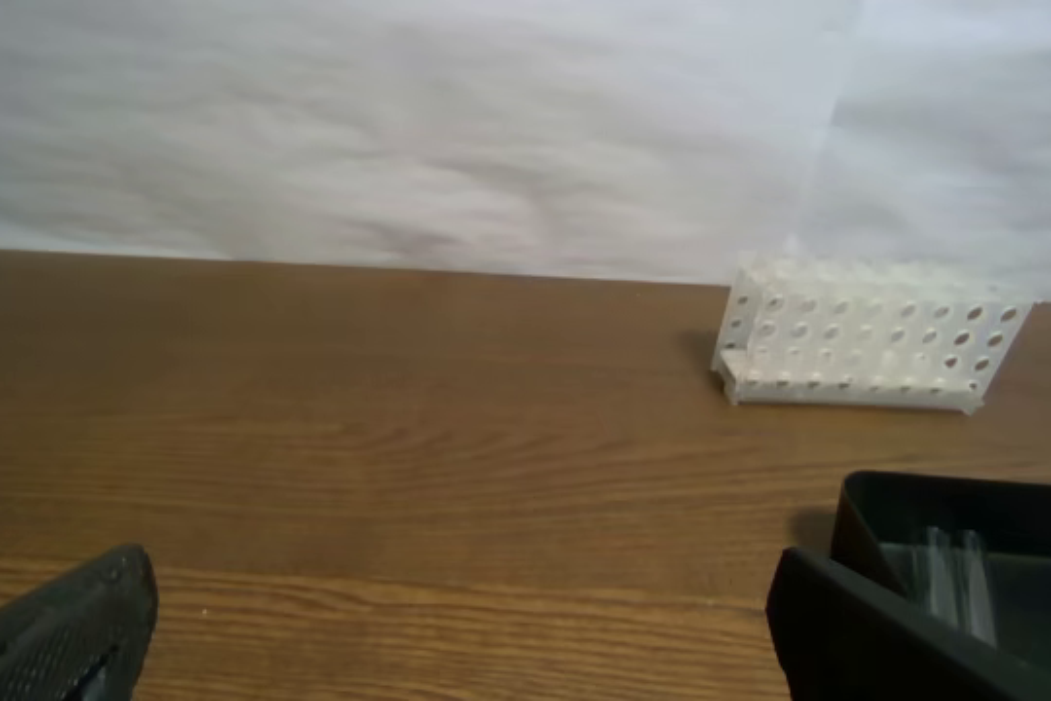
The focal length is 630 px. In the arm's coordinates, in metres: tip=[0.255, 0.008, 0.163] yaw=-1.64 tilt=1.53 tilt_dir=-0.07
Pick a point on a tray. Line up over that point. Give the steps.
Tray: pixel (1040, 608)
Going straight down, the gripper lands: below the picture
Gap right in the picture ≈ 0.281 m
Gap up in the picture ≈ 0.157 m
Picture right, in the arm's axes = (cos(yaw), sin(yaw)) = (cos(-1.64), sin(-1.64)) = (-0.069, -0.998)
Picture up, in the arm's axes = (-sin(yaw), cos(yaw)) = (0.998, -0.069)
Move = gap right × picture right + gap up × picture up = 0.281 × (-0.069, -0.998) + 0.157 × (0.998, -0.069) = (0.137, -0.291) m
Target = tip + move = (0.255, 0.008) + (0.137, -0.291) = (0.392, -0.283) m
Length of the move = √(0.137² + (-0.291)²) = 0.322 m
Lined up before moving (within 0.02 m)? 0.322 ≥ 0.02, so no
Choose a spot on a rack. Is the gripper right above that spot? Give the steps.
Rack: pixel (870, 333)
Going straight down, the gripper lands: below the picture
Gap right in the picture ≈ 0.271 m
Gap up in the picture ≈ 0.337 m
Picture right, in the arm's axes = (cos(yaw), sin(yaw)) = (cos(-1.64), sin(-1.64)) = (-0.069, -0.998)
Picture up, in the arm's axes = (-sin(yaw), cos(yaw)) = (0.998, -0.069)
Move = gap right × picture right + gap up × picture up = 0.271 × (-0.069, -0.998) + 0.337 × (0.998, -0.069) = (0.318, -0.294) m
Target = tip + move = (0.255, 0.008) + (0.318, -0.294) = (0.573, -0.286) m
Length of the move = √(0.318² + (-0.294)²) = 0.433 m
Lined up (within 0.02 m)? 0.433 ≥ 0.02, so no
